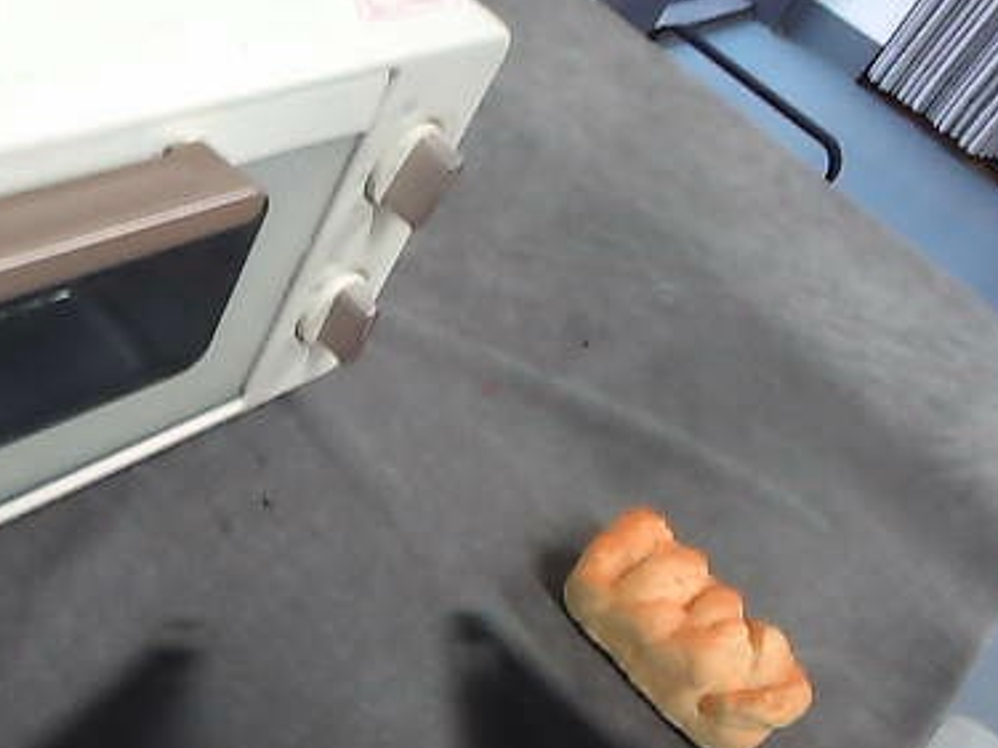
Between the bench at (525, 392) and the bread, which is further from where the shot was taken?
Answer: the bench
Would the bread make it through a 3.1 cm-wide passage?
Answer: no
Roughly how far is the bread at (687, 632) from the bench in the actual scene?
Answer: 16.7 cm
